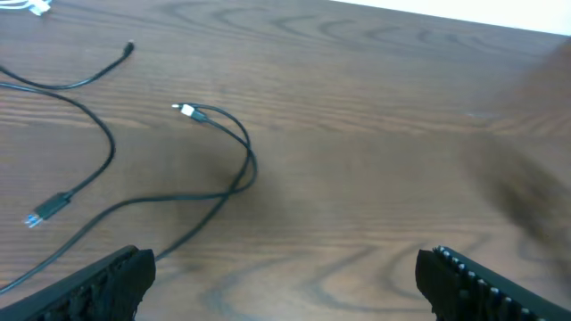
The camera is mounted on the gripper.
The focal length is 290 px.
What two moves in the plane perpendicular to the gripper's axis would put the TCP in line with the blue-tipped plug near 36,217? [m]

Left: 0.262 m and down: 0.112 m.

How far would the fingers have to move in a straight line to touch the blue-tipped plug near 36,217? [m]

0.332 m.

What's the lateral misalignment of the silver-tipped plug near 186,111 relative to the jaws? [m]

Left: 0.138 m.

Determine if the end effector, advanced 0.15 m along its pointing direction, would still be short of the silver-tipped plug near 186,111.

Yes.

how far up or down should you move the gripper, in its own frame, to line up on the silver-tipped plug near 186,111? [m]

Down: 0.040 m.

